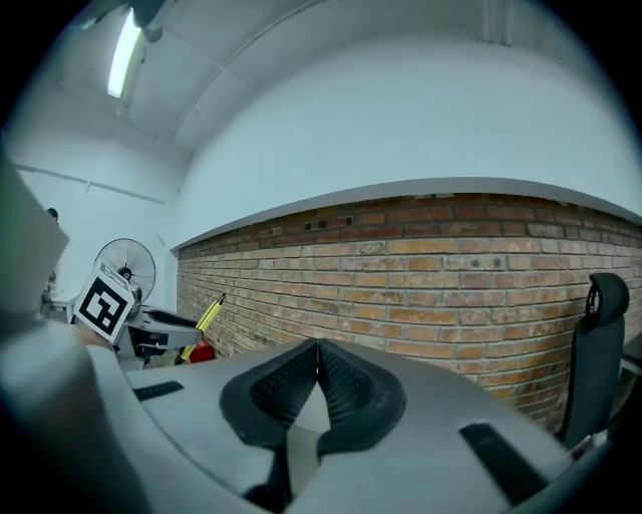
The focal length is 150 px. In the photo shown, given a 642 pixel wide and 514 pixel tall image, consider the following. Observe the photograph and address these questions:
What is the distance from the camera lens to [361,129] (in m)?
0.42

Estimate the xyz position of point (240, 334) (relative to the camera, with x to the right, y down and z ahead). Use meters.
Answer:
(-0.501, 0.469, 0.807)

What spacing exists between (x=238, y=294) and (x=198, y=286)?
0.73 metres

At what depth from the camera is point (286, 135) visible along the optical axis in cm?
58.9

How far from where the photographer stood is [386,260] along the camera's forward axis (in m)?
0.50

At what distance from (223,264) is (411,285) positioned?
1.13m

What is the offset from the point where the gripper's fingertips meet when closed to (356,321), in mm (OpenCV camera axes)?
(132, 176, 410)

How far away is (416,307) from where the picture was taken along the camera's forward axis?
1.413 feet

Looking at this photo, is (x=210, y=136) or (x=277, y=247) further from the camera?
(x=210, y=136)

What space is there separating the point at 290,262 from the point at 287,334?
33.5 cm

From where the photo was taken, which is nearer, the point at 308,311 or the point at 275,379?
the point at 275,379

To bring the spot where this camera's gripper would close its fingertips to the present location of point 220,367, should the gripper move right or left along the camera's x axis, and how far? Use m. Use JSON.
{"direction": "left", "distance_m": 0.043}

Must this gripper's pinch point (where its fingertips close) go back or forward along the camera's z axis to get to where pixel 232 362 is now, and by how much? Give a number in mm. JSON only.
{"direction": "back", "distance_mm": 43}

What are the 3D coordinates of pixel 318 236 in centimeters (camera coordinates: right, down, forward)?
(-1.5, -9.2, 63.2)

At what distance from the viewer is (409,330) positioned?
42.9cm

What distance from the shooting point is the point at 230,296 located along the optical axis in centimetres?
89.0

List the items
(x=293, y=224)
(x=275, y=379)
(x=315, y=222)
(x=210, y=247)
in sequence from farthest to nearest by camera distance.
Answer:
1. (x=210, y=247)
2. (x=293, y=224)
3. (x=315, y=222)
4. (x=275, y=379)

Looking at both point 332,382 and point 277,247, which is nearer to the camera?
point 332,382

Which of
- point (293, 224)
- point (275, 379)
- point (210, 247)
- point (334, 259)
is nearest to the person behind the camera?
point (275, 379)

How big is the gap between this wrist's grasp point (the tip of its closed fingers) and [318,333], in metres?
0.54

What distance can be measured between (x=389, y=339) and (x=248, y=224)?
863mm

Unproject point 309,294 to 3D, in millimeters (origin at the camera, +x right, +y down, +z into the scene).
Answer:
(-52, 151, 619)

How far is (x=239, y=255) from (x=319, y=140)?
77.7 cm

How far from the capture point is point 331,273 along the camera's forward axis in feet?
1.92

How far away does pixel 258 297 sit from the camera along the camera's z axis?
2.493 feet

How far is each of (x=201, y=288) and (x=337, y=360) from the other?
1.54m

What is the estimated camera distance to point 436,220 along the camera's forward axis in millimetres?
426
